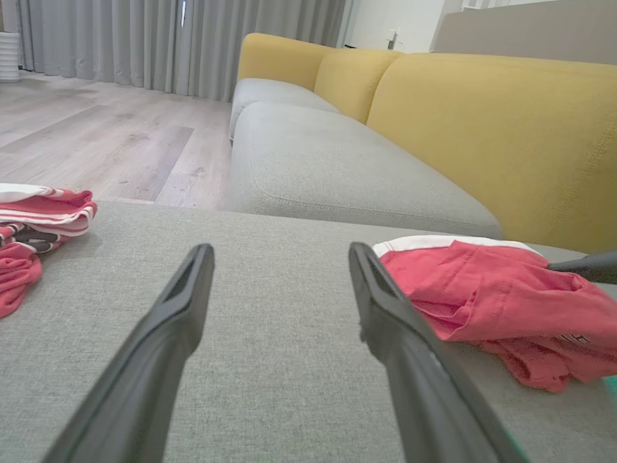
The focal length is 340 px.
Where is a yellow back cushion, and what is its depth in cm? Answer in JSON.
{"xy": [547, 132], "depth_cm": 69.0}
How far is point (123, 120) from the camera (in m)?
2.16
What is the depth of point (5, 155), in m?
1.38
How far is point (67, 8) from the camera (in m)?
3.01
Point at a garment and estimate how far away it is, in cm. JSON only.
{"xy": [528, 311], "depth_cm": 22.1}
